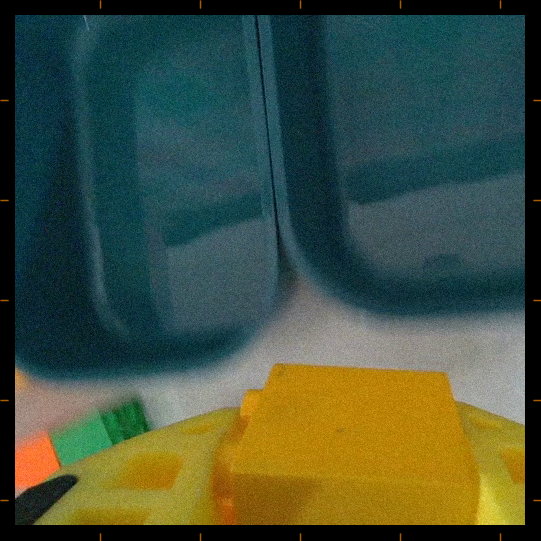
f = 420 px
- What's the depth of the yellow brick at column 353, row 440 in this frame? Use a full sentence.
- From the look of it, the yellow brick at column 353, row 440 is 0.07 m from the camera.
